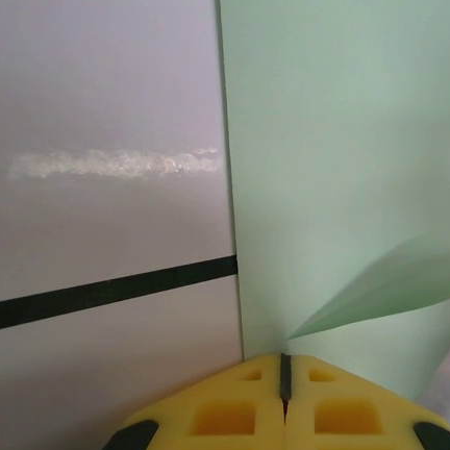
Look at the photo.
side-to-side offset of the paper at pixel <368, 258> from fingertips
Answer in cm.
Right by 2.3 cm

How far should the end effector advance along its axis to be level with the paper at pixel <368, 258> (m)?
About 0.029 m

